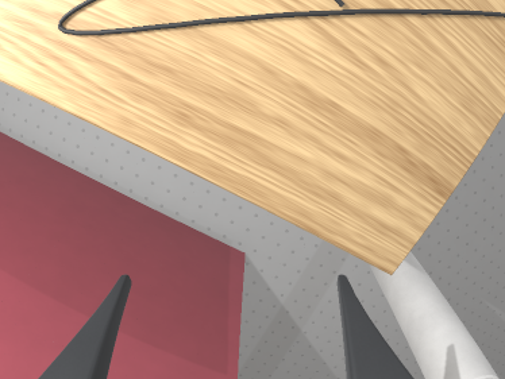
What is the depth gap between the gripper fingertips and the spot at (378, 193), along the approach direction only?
0.138 m
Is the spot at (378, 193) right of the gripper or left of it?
right
